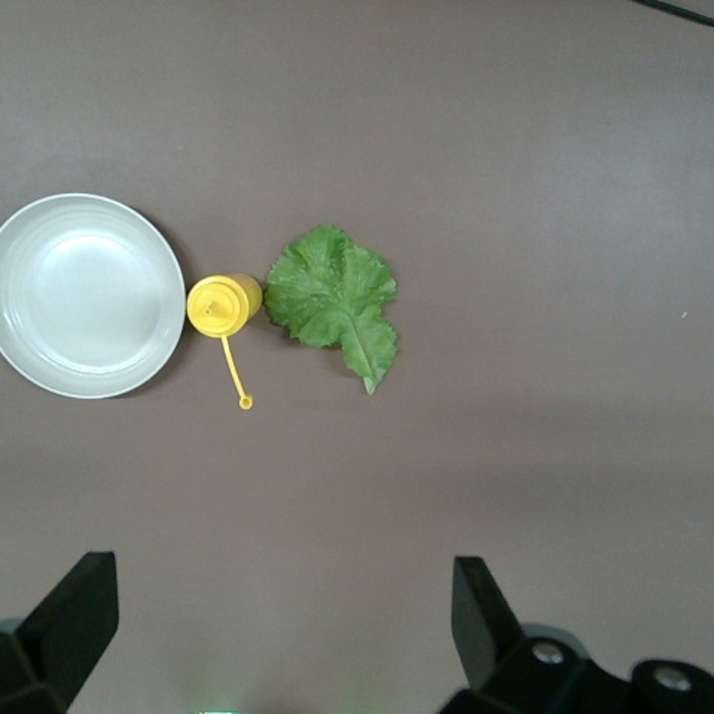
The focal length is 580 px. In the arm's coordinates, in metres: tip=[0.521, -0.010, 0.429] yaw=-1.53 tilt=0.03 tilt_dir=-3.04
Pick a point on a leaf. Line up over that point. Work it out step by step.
Leaf: pixel (329, 289)
Spot straight below the gripper: (312, 354)
Offset right in the picture ≈ 0.019 m
Offset up in the picture ≈ 0.066 m
Picture right, in the arm's axes = (cos(yaw), sin(yaw)) = (cos(-1.53), sin(-1.53)) = (0.041, -0.999)
Picture up, in the arm's axes = (-sin(yaw), cos(yaw)) = (0.999, 0.041)
Move = offset right × picture right + offset up × picture up = 0.019 × (0.041, -0.999) + 0.066 × (0.999, 0.041) = (0.067, -0.016) m
Goal = tip + move = (0.521, -0.010) + (0.067, -0.016) = (0.588, -0.026) m
Distance to move = √(0.067² + (-0.016)²) = 0.069 m
Lined up before the move (within 0.02 m)? 0.069 ≥ 0.02, so no
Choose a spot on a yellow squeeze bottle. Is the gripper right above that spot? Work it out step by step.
Yellow squeeze bottle: pixel (223, 304)
Spot straight below the gripper: (312, 354)
Offset right in the picture ≈ -0.062 m
Offset up in the picture ≈ 0.061 m
Picture right, in the arm's axes = (cos(yaw), sin(yaw)) = (cos(-1.53), sin(-1.53)) = (0.041, -0.999)
Picture up, in the arm's axes = (-sin(yaw), cos(yaw)) = (0.999, 0.041)
Move = offset right × picture right + offset up × picture up = -0.062 × (0.041, -0.999) + 0.061 × (0.999, 0.041) = (0.058, 0.064) m
Goal = tip + move = (0.521, -0.010) + (0.058, 0.064) = (0.579, 0.054) m
Distance to move = √(0.058² + 0.064²) = 0.086 m
Lined up (within 0.02 m)? 0.086 ≥ 0.02, so no
